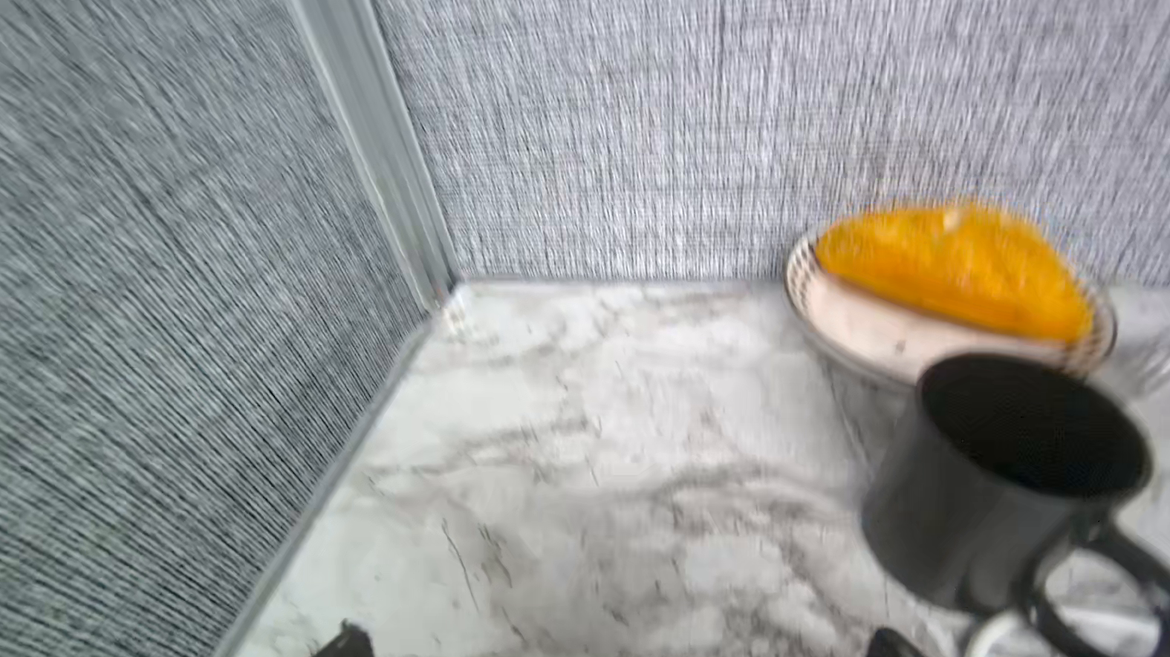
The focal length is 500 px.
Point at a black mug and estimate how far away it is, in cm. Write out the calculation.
Position in the image: (963, 475)
Opposite edges: (1014, 605), (1104, 395)
Size in pixels = sqrt((1104 - 1014)^2 + (605 - 395)^2) = 228 px
True size ≈ 9.5 cm
Depth = focal length * true size / size in pixels = 500 * 9.5 / 228 = 20.8 cm
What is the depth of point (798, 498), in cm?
29.3
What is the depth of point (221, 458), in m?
0.32
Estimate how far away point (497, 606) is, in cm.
26.7
